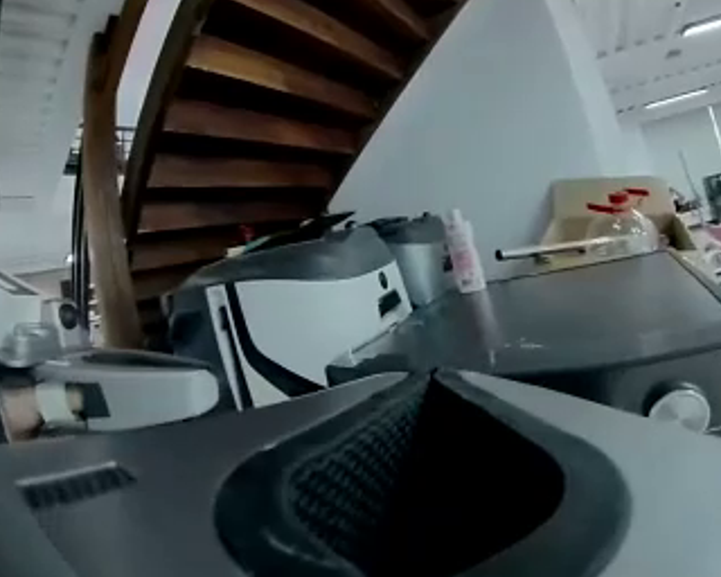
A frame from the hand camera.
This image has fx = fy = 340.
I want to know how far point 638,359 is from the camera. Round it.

0.3 m

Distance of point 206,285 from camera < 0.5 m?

No

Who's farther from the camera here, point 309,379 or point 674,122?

Point 674,122

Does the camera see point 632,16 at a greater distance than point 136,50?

Yes

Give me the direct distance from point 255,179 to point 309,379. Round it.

1.3 m

